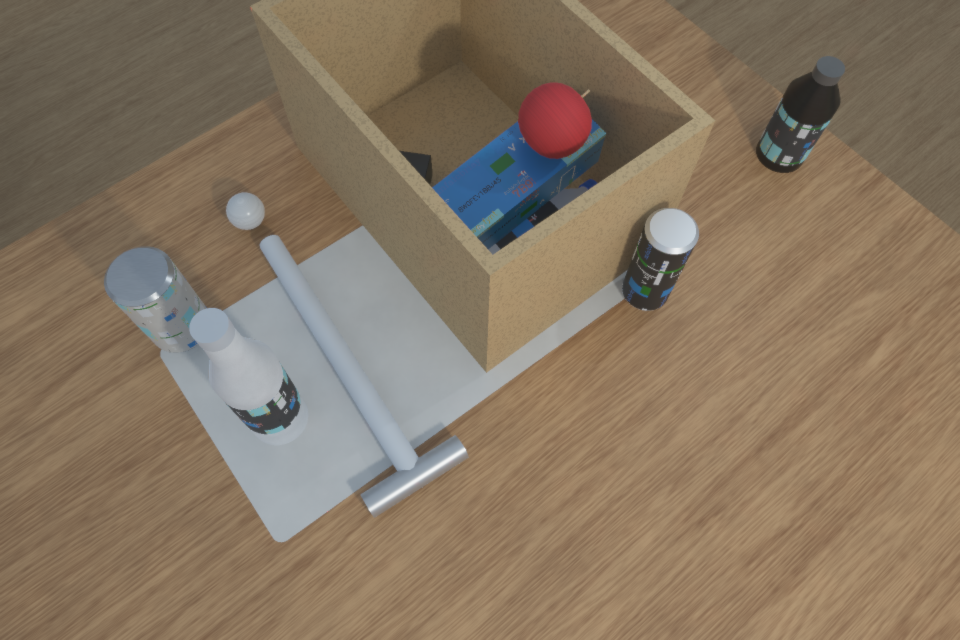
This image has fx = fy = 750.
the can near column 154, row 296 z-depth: 71.4 centimetres
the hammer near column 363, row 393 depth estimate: 77.4 centimetres
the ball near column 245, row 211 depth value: 85.2 centimetres
